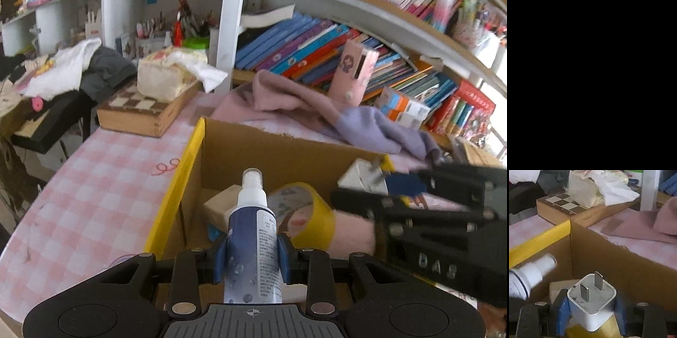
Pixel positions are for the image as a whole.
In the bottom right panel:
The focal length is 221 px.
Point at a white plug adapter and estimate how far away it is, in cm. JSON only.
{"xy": [592, 300], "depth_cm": 12.1}
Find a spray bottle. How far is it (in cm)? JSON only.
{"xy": [524, 277], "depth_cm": 19.1}
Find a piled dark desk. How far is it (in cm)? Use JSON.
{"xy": [509, 187], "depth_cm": 70.4}
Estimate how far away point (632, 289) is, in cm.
28.1
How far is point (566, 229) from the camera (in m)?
0.320
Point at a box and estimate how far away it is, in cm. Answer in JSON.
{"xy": [527, 249], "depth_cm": 27.6}
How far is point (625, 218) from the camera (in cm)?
55.8
